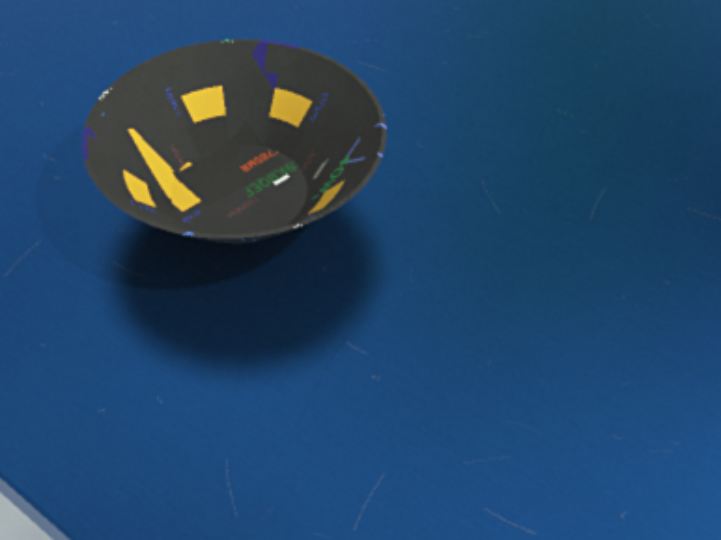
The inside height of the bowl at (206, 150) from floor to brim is 5 centimetres.
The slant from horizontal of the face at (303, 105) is 49°.
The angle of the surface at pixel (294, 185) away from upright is 90°.
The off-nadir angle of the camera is 41°.
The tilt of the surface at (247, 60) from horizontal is 51°.
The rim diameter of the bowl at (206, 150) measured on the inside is 17 centimetres.
